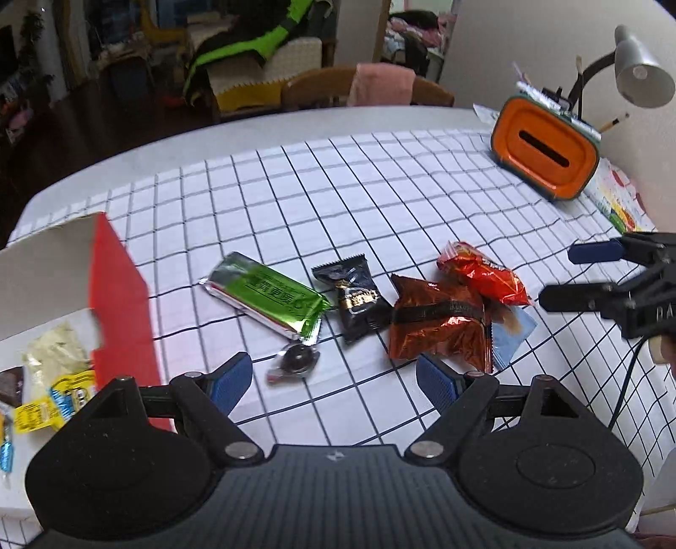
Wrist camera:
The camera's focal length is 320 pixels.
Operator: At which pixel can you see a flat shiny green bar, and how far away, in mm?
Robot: (270, 293), 268 mm
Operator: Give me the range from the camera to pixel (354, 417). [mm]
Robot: 234
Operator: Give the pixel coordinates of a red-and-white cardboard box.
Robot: (120, 295)
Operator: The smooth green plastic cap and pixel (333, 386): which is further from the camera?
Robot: not in the image
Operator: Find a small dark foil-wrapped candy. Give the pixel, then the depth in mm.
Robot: (294, 362), 245 mm
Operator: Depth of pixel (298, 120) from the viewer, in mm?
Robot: 489
